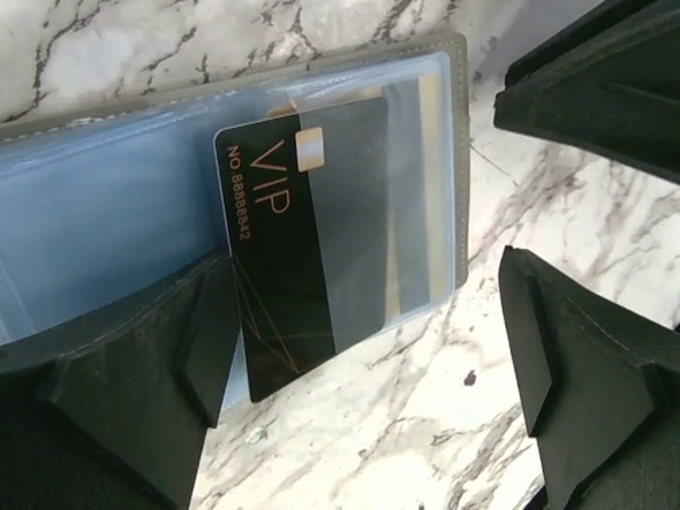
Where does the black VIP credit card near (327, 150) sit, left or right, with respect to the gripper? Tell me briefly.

Left.

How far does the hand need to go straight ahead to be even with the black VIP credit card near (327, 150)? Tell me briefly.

Estimated 1.0 in.

